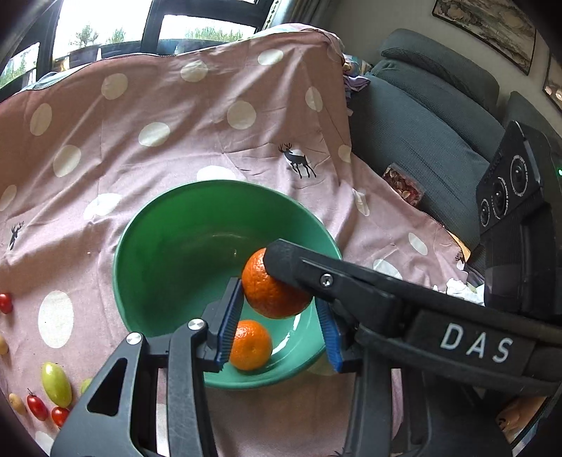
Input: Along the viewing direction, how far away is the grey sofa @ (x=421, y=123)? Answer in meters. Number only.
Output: 0.53
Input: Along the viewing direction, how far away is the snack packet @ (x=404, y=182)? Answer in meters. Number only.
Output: 0.49
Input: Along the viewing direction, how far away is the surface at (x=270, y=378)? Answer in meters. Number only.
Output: 0.11
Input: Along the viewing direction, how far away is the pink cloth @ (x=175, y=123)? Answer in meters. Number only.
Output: 0.38
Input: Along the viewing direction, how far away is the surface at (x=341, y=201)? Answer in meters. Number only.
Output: 0.44
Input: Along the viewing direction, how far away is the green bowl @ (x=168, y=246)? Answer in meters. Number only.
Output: 0.22
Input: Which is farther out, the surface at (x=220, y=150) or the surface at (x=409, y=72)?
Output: surface at (x=409, y=72)
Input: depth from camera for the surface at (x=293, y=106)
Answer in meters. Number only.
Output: 0.45
